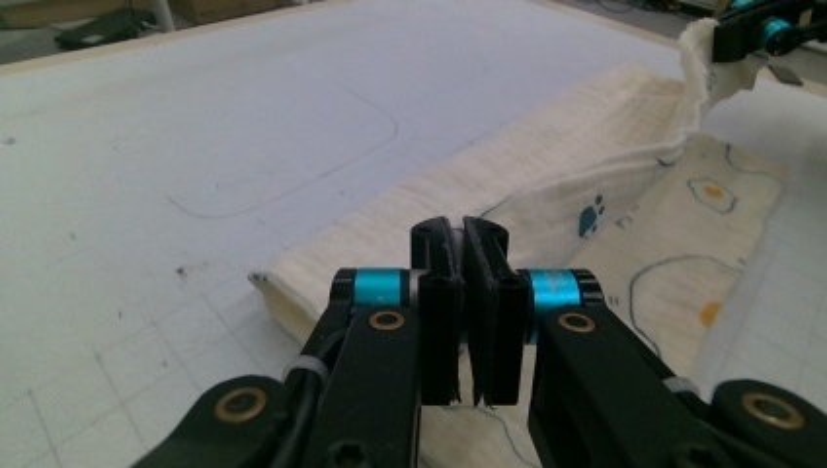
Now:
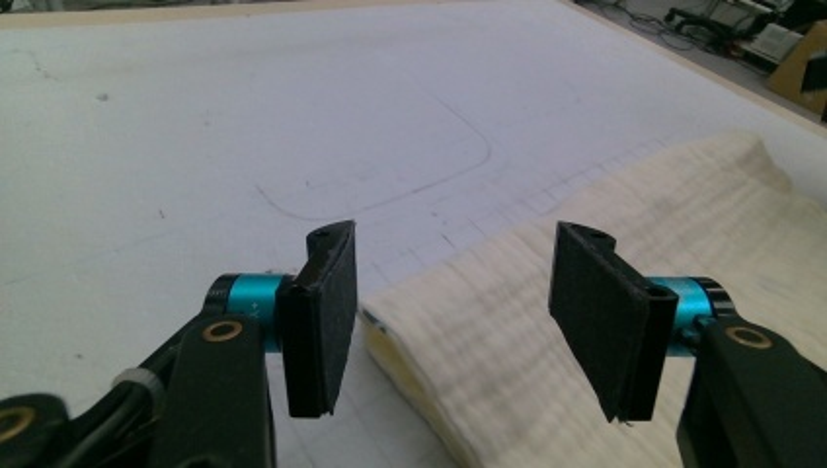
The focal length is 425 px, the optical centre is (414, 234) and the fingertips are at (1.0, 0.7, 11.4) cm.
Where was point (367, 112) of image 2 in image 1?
[276, 113]
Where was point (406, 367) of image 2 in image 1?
[290, 301]
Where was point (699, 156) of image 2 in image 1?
[586, 93]
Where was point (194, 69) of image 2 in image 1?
[101, 101]
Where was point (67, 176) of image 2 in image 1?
out of view
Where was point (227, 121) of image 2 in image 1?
[136, 144]
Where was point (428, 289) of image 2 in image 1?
[318, 244]
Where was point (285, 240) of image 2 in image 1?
[196, 239]
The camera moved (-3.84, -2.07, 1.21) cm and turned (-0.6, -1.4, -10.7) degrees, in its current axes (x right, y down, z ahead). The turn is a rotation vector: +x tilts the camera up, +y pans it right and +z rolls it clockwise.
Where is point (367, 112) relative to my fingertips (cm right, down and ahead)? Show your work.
Match in image 1: (276, 113)
Lens distortion: small
Without the rotation = (276, 113) rotated by (0.6, 1.4, 10.7) degrees = (312, 87)
Parallax in x = 312 - 367 = -55 px
Pixels from centre = 312 - 414 = -102 px
Depth = (focal length · move right - pixels from centre · move ahead) / parallax = (425 · (-3.84) - (-102) · 1.21) / (-55) = (-1632 - (-123.42)) / (-55) = -1508.58 / (-55) = 27.4 cm
Right of the camera = (x - centre x) · depth / focal length = (367 - 414) · 27.4 / 425 = -3.0 cm
Down from the camera = (y - centre y) · depth / focal length = (112 - 234) · 27.4 / 425 = -7.9 cm
Offset = (right, down, depth) - fingertips = (-3.0, -7.9, 27.4) - (1.0, 0.7, 11.4) = (-4.0, -8.6, 16.0) cm
Between the fingers? no
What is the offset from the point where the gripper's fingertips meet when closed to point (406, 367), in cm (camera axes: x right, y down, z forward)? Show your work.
Match in image 1: (290, 301)
Lens distortion: small
Without the rotation = (290, 301) rotated by (0.6, 1.4, 10.7) degrees = (292, 273)
Parallax in x = 292 - 406 = -114 px
Pixels from centre = 292 - 414 = -122 px
Depth = (focal length · move right - pixels from centre · move ahead) / parallax = (425 · (-3.84) - (-122) · 1.21) / (-114) = (-1632 - (-147.62)) / (-114) = -1484.38 / (-114) = 13.0 cm
Right of the camera = (x - centre x) · depth / focal length = (406 - 414) · 13.0 / 425 = -0.2 cm
Down from the camera = (y - centre y) · depth / focal length = (367 - 234) · 13.0 / 425 = 4.1 cm
Offset = (right, down, depth) - fingertips = (-0.2, 4.1, 13.0) - (1.0, 0.7, 11.4) = (-1.2, 3.4, 1.6) cm
Between the fingers? no
